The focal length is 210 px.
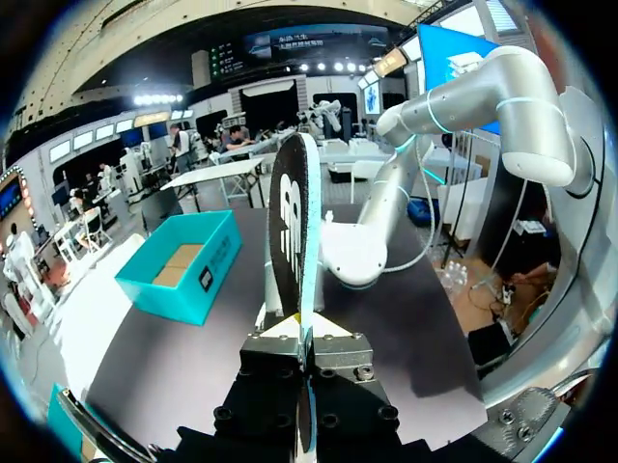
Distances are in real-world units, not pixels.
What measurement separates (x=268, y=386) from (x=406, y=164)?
50.8 cm

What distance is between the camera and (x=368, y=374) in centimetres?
6.5

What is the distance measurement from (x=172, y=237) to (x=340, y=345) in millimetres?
831

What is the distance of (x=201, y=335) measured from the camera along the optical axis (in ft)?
1.359

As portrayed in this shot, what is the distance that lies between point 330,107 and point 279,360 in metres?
3.162

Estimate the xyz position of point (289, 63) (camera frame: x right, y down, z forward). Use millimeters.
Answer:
(-553, -5322, 4579)

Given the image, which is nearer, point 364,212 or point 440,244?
point 364,212

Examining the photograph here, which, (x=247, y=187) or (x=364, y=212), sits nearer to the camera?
(x=364, y=212)

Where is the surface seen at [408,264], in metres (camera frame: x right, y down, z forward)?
(0.302, 0.085, 0.552)

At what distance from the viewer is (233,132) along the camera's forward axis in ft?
10.345

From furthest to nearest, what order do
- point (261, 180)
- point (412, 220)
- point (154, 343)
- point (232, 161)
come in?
point (232, 161), point (261, 180), point (412, 220), point (154, 343)

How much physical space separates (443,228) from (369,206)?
1987 mm

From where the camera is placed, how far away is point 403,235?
2.282ft

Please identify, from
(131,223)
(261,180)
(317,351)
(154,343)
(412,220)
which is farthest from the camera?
(131,223)

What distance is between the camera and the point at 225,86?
15.780ft

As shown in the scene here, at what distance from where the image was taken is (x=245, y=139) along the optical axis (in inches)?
132.02

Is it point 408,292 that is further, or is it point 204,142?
point 204,142

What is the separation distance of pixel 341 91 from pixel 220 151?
4628mm

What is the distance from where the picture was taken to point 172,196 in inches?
65.43

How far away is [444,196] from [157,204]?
2794mm

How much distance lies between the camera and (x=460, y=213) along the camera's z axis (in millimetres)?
1428

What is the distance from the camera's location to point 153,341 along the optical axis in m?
0.374

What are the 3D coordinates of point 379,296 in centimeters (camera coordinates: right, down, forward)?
(18.7, 15.5, 48.6)
